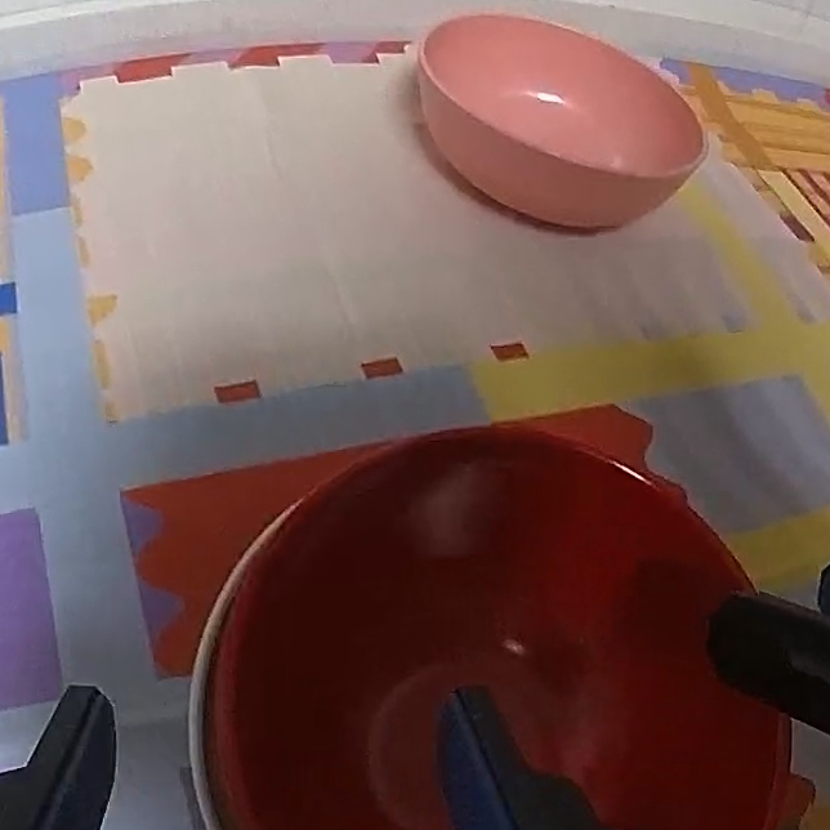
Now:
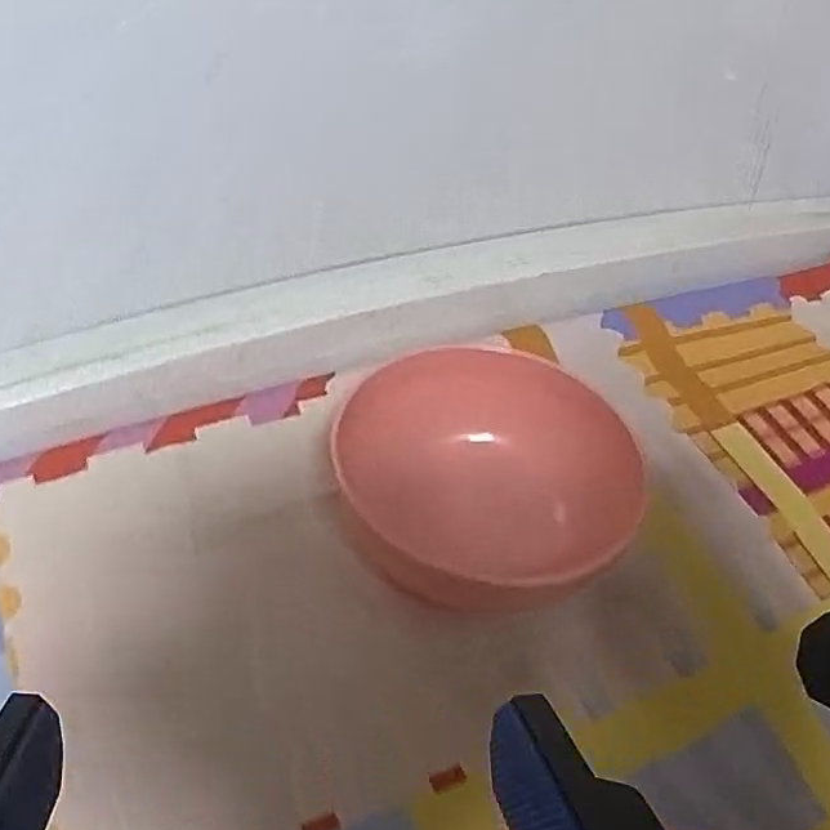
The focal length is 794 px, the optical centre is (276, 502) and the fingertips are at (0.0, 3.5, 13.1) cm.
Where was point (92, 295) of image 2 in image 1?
out of view
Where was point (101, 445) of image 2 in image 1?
[186, 59]
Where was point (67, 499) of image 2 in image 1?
[148, 97]
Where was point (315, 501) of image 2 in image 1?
[389, 125]
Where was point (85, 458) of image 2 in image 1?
[169, 67]
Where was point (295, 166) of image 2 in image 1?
out of view
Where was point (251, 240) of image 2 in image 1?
out of view
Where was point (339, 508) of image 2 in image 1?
[414, 129]
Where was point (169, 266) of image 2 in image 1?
out of view
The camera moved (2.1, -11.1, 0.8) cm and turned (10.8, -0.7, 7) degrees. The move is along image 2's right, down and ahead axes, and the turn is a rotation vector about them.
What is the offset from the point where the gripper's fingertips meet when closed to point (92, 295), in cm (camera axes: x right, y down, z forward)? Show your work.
Match in image 1: out of view, so can't triangulate
Depth ~ 33.0 cm
Right of the camera ~ -8.0 cm
Down from the camera ~ -9.0 cm
Offset = (right, down, depth) - fingertips = (-8.0, -9.0, 33.0) - (0.0, 3.5, 13.1) = (-8.0, -12.5, 19.9) cm
Is that point where the fingertips would close? no
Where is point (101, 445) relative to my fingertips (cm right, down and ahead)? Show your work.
Match in image 1: (186, 59)
Lens distortion: too large to triangulate
Depth ~ 36.0 cm
Right of the camera ~ -8.1 cm
Down from the camera ~ -2.7 cm
Offset = (right, down, depth) - fingertips = (-8.1, -2.7, 36.0) - (0.0, 3.5, 13.1) = (-8.1, -6.2, 22.9) cm
Is that point where the fingertips would close? no
